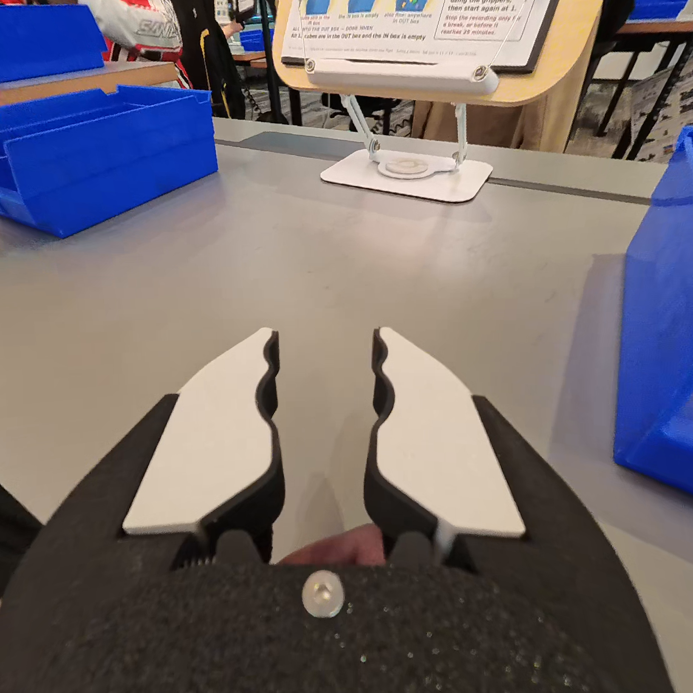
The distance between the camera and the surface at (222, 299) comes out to 30cm.
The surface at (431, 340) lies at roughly 27cm from the camera.
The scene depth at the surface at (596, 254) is 36cm.
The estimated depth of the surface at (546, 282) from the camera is 32cm.
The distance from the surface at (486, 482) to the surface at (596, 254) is 38cm.
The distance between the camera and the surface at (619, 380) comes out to 23cm.
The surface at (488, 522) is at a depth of 6cm.
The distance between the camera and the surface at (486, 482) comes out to 7cm.
